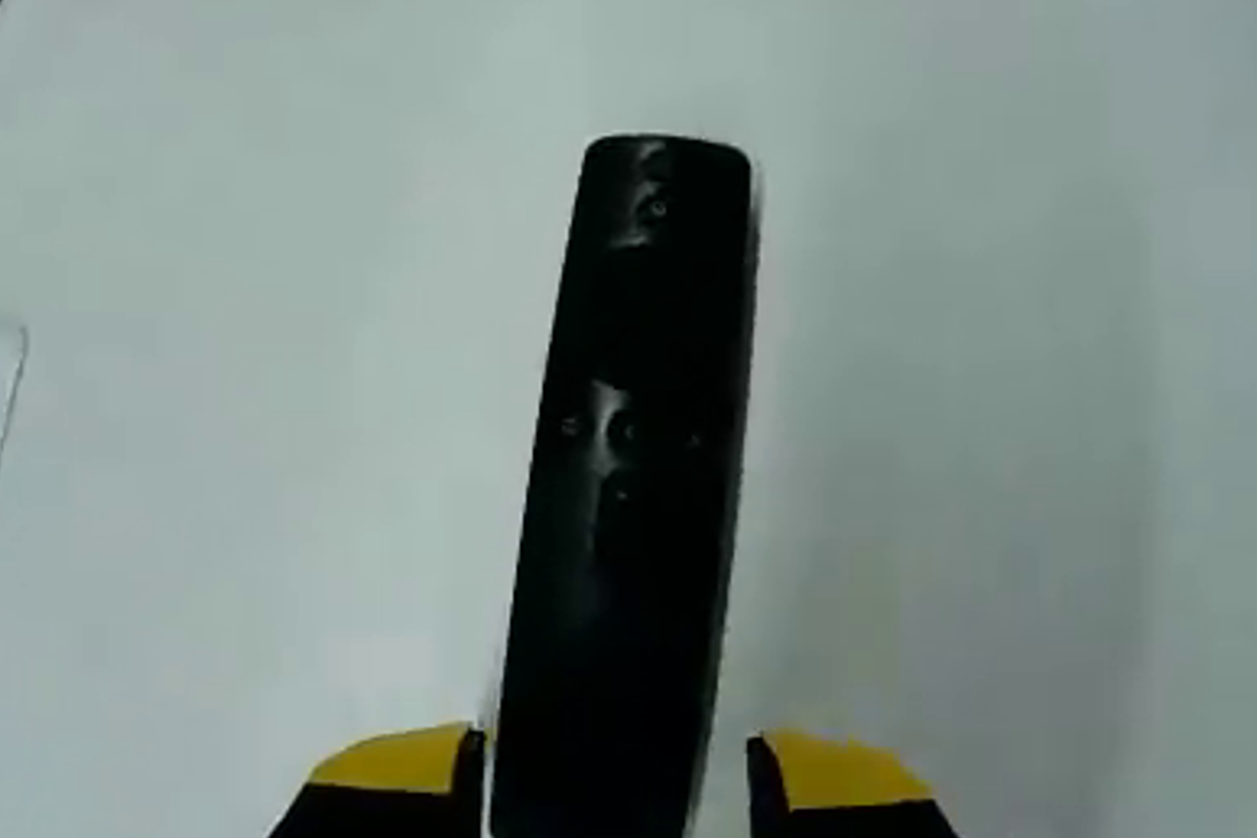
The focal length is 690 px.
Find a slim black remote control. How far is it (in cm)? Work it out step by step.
Pixel: (625, 501)
Endpoints: (527, 489), (736, 517)
Size in pixels = √((736 − 527)² + (517 − 489)²) = 211 px
Physical size ≈ 4.0 cm
Distance = focal length × physical size / size in pixels = 690 × 4.0 / 211 = 13.1 cm
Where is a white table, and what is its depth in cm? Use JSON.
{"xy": [1044, 209], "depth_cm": 15.3}
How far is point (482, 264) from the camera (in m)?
0.15
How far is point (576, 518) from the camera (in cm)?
12.2
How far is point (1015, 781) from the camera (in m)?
0.12
